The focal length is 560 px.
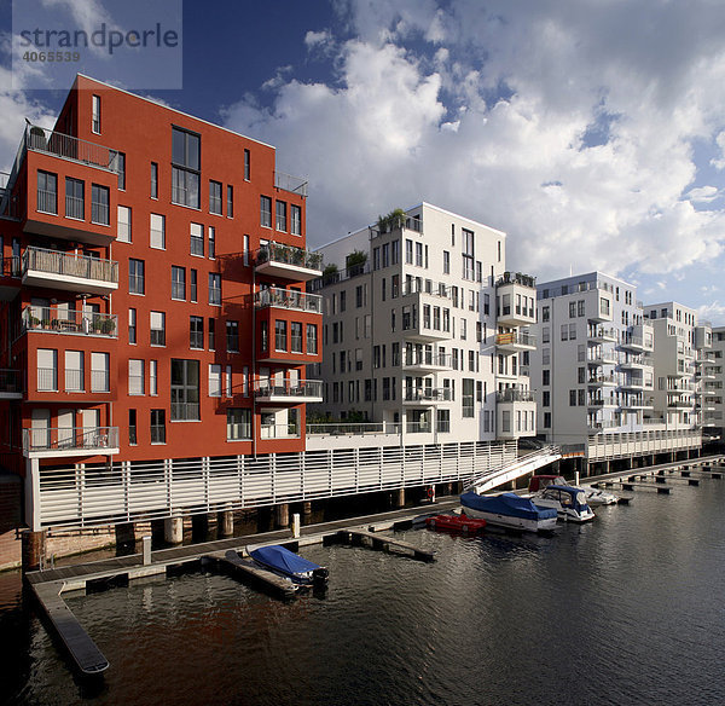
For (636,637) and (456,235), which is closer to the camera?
(636,637)

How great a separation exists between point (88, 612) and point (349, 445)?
22.7 metres

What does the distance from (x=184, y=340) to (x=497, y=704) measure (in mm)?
25311

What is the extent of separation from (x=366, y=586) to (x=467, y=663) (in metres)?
8.05

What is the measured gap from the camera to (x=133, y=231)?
32.5m

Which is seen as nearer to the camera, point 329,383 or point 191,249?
point 191,249

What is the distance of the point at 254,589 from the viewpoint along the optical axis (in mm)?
26297

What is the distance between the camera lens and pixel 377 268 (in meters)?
52.0

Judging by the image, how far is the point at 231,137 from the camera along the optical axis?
1457 inches

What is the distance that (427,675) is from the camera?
18.8 metres

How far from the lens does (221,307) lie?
35906 mm

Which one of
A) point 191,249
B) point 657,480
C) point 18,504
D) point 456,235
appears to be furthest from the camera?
point 657,480

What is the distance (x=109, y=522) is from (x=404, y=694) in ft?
61.4

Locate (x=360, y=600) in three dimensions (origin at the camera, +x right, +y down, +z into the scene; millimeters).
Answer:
(-81, 11080, 25203)

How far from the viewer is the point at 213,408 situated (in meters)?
35.1

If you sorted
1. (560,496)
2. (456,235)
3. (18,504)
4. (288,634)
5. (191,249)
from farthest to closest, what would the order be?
(456,235) → (560,496) → (191,249) → (18,504) → (288,634)

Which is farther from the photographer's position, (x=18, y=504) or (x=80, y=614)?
(x=18, y=504)

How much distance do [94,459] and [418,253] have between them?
31809mm

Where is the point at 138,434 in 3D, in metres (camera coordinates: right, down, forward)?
(-12.65, 4.60, 31.73)

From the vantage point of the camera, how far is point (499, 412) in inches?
2174

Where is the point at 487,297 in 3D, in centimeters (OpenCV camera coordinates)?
(1243, -547, 5588)

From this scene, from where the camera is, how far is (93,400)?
28.4 m

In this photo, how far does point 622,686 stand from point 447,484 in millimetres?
30399
